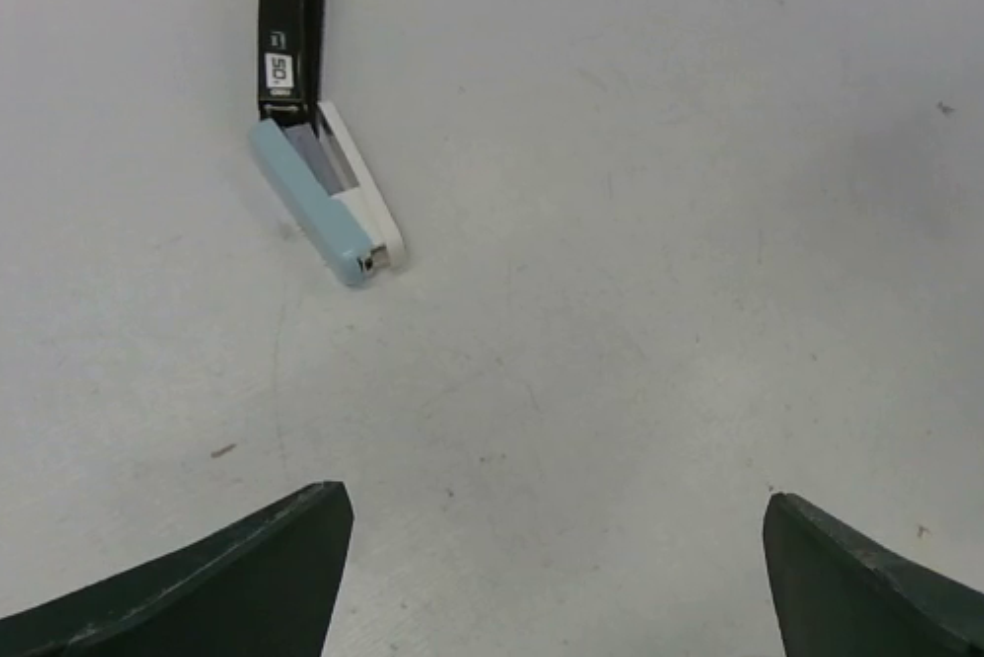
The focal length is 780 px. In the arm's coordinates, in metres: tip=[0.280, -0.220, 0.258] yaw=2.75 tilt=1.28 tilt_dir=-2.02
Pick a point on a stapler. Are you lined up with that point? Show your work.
Stapler: pixel (304, 152)
Going straight down, the gripper lands at: (479, 644)
Gap right in the image ≈ -0.111 m
Gap up in the image ≈ 0.252 m
Image right, in the arm's axes = (cos(yaw), sin(yaw)) = (cos(2.75), sin(2.75)) = (-0.924, 0.382)
Image up, in the arm's axes = (-sin(yaw), cos(yaw)) = (-0.382, -0.924)
Move = gap right × image right + gap up × image up = -0.111 × (-0.924, 0.382) + 0.252 × (-0.382, -0.924) = (0.006, -0.275) m
Goal = tip + move = (0.280, -0.220) + (0.006, -0.275) = (0.286, -0.495) m
Distance to move = √(0.006² + (-0.275)²) = 0.275 m
Lined up (within 0.02 m)? 0.275 ≥ 0.02, so no
